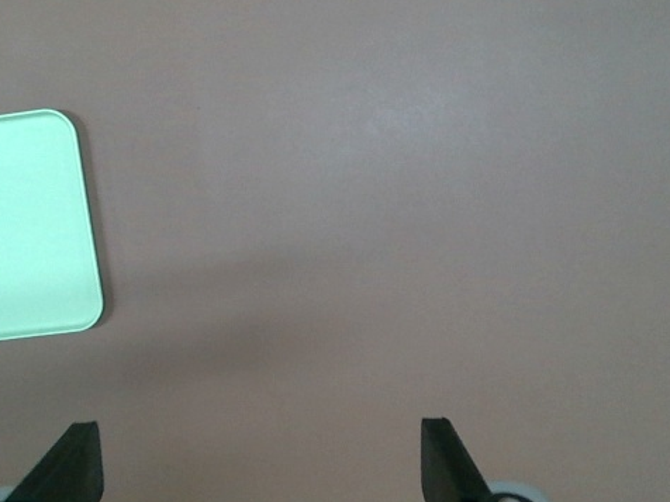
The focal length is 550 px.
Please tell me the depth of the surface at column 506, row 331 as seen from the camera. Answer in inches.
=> 26.1 in
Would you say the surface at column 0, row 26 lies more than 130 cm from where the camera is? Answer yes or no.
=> No
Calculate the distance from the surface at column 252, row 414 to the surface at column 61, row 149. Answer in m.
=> 0.390 m
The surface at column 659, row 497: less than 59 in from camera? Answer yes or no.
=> Yes
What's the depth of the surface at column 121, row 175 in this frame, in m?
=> 0.623 m
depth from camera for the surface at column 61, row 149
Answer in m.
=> 0.613 m
